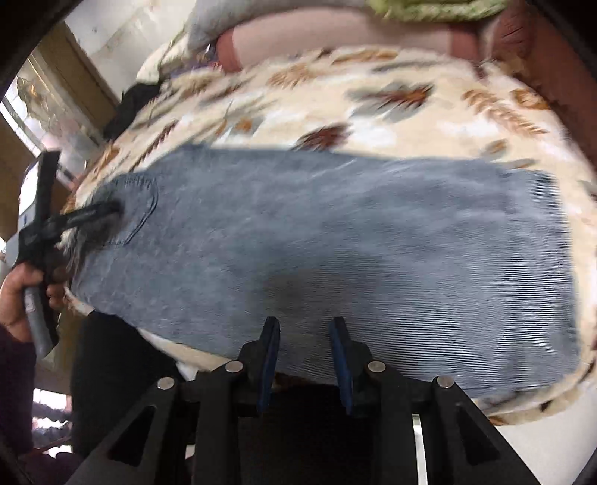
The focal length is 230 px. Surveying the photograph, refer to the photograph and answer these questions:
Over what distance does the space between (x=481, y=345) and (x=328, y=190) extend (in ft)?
0.487

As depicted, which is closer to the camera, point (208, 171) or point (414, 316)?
point (414, 316)

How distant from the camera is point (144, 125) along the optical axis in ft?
1.489

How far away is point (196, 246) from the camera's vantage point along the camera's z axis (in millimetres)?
170

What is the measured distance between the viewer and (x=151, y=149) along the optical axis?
1.177 feet

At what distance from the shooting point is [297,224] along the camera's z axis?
0.157 meters

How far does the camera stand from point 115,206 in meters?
0.224

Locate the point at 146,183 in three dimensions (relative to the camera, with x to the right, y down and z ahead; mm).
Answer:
(-207, -106, 239)

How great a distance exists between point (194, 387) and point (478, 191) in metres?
0.208

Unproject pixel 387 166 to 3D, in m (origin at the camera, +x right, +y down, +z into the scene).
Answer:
(0.067, -0.076, 0.160)

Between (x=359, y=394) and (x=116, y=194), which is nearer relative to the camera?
(x=359, y=394)

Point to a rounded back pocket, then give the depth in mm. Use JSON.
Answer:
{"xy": [140, 209], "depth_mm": 225}

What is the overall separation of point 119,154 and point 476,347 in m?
0.769

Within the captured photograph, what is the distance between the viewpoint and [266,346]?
3.44 inches

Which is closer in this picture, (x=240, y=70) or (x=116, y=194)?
(x=116, y=194)

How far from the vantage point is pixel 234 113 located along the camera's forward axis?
313 mm

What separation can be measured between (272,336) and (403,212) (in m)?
0.114

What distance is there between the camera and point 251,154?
0.213 meters
